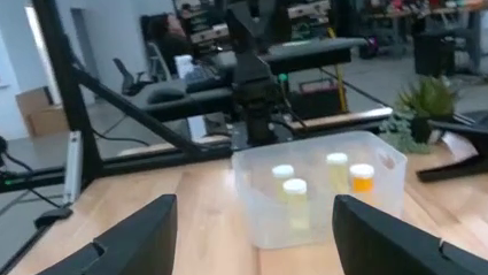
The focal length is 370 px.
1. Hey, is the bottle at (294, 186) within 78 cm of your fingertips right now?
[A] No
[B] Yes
[B]
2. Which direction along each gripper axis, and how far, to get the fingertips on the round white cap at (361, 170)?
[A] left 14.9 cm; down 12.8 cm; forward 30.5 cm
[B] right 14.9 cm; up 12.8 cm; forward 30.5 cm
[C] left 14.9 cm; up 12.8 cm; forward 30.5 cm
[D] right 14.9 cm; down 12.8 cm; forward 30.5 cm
[D]
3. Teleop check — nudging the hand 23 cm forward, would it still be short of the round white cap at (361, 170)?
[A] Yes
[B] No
[A]
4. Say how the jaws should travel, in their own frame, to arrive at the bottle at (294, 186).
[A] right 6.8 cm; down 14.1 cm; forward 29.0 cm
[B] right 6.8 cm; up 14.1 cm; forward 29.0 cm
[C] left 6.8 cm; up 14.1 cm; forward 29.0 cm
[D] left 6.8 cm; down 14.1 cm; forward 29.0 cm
[A]
